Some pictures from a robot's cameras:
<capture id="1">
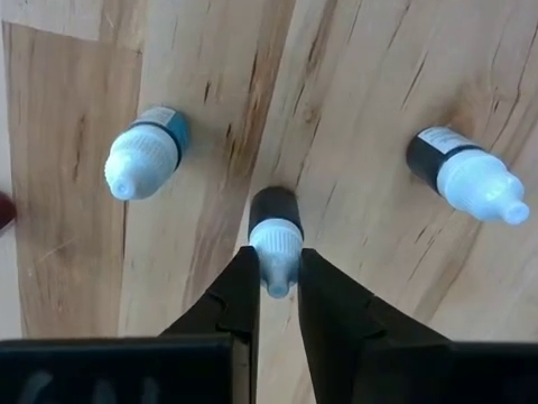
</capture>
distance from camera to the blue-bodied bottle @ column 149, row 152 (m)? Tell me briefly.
About 0.093 meters from the camera.

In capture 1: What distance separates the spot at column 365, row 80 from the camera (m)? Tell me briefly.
Approximately 0.123 meters.

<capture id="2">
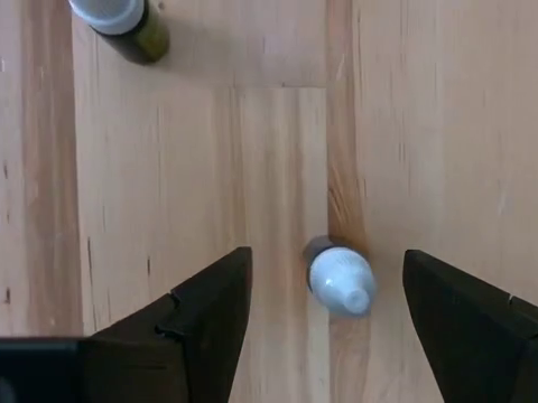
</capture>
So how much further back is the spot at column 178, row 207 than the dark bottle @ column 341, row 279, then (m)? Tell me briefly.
Looks like 0.043 meters.

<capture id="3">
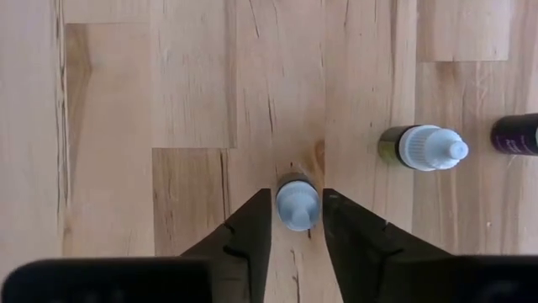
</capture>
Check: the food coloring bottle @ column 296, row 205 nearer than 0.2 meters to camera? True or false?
True.

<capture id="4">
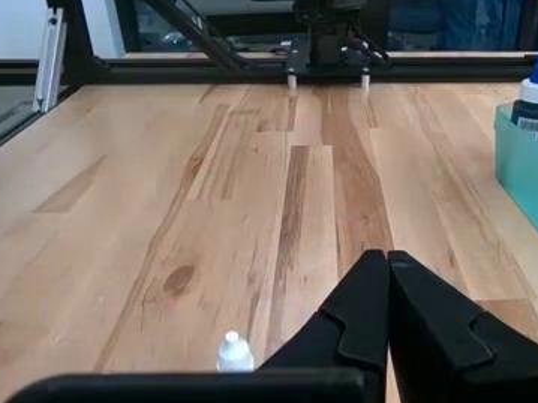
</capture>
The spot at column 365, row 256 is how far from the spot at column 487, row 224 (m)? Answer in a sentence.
I get 0.321 meters.

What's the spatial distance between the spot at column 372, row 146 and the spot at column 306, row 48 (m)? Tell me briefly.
About 0.309 meters, straight-line.

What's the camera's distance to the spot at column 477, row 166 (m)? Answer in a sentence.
The camera is 0.464 meters from the spot at column 477, row 166.

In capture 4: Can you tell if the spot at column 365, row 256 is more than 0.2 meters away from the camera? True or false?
False.

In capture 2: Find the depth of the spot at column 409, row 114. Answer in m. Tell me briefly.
About 0.130 meters from the camera.

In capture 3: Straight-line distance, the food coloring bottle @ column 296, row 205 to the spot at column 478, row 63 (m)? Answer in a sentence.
I get 0.116 meters.

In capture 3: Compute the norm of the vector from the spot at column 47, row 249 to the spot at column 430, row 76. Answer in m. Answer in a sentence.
I'd say 0.214 meters.

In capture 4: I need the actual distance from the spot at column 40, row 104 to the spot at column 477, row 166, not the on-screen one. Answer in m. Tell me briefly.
About 0.557 meters.

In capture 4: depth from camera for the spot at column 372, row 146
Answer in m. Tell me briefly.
Close to 0.522 meters.

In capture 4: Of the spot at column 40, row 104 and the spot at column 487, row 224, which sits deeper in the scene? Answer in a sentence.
The spot at column 40, row 104 is deeper.

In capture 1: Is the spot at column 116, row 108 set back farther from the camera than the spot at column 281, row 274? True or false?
True.

